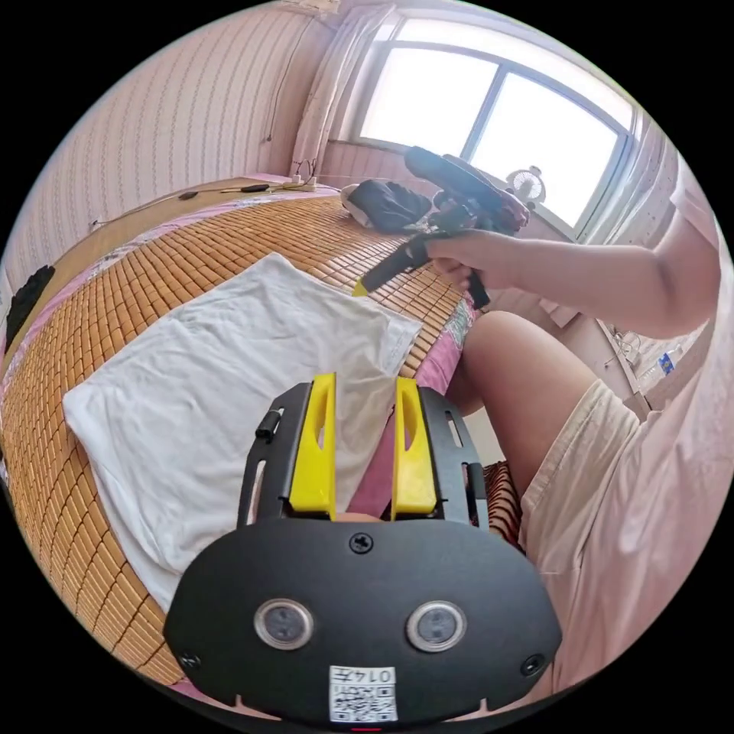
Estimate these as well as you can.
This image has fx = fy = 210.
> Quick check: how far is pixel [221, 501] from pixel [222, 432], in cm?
7.4
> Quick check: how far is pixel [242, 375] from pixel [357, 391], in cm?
14.7
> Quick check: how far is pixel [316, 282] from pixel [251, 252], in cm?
23.1
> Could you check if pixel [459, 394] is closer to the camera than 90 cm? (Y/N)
Y
